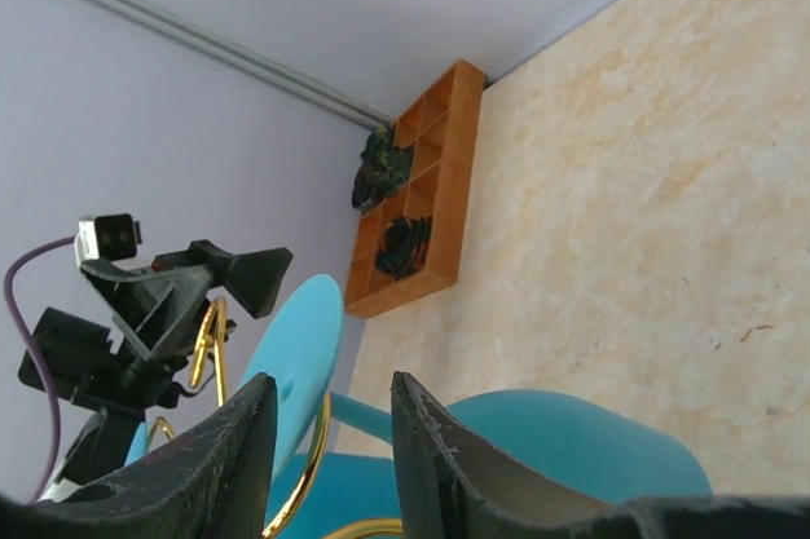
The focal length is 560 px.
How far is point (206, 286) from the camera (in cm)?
39.7
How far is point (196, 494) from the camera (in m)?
0.074
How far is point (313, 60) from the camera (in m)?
0.919
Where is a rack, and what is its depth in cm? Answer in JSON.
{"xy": [437, 123], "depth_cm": 82.8}
